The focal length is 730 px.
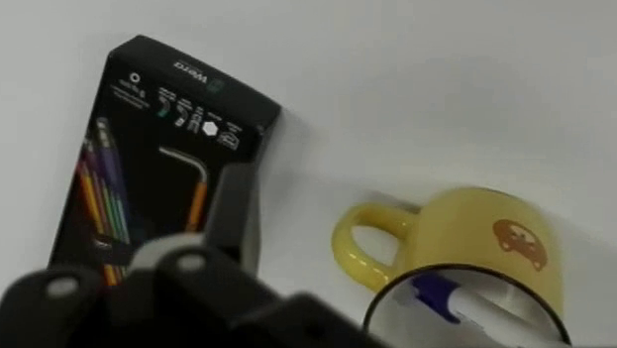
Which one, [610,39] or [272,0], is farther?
[272,0]

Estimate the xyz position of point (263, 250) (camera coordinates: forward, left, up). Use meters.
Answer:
(0.460, 0.028, -0.047)

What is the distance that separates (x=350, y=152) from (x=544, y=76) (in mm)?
113

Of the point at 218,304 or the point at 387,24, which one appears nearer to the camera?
the point at 218,304

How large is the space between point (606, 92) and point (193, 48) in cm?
22.2

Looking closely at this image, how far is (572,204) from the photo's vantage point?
0.386m

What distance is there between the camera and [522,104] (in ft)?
1.209

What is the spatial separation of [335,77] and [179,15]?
0.095m

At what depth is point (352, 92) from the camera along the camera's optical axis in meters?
0.393

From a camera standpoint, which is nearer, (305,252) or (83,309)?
(83,309)

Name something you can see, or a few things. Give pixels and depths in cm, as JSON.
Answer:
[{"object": "mug", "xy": [476, 226], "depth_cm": 35.6}, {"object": "marker", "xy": [492, 313], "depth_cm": 35.3}]

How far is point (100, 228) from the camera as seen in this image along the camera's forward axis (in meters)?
0.446

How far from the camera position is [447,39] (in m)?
0.365

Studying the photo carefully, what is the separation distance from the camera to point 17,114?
46.9 cm

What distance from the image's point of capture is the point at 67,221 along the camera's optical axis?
452 mm

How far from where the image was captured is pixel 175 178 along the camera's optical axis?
16.23 inches

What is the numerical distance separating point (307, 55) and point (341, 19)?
0.094 feet

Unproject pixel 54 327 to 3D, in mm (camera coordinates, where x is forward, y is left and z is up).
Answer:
(102, 34, -21)
